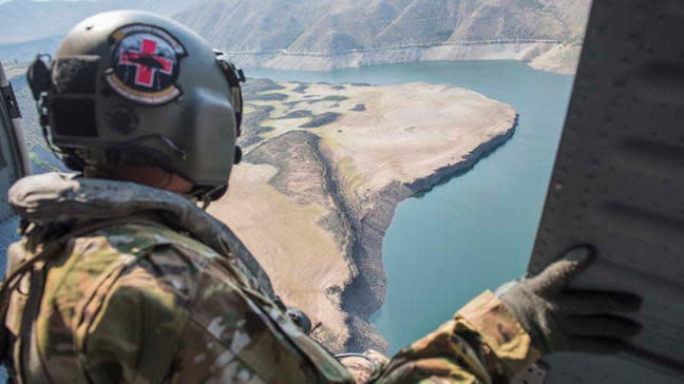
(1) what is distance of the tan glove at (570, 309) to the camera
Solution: 0.743 meters
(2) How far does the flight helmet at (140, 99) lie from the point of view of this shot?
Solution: 0.708 meters
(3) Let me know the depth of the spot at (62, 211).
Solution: 0.677 meters
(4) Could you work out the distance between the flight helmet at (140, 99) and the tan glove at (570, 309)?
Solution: 0.605 meters
